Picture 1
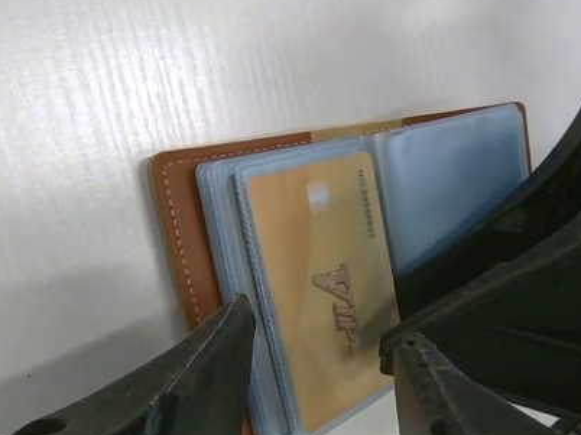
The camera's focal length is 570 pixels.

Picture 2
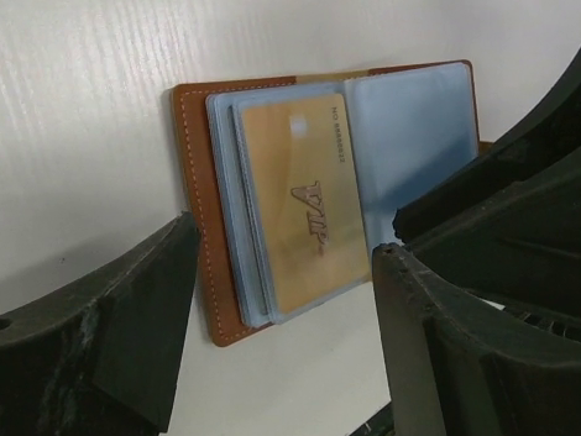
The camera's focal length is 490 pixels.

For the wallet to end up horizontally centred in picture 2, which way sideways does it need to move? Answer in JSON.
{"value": "left"}
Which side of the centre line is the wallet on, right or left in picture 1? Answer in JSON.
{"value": "left"}
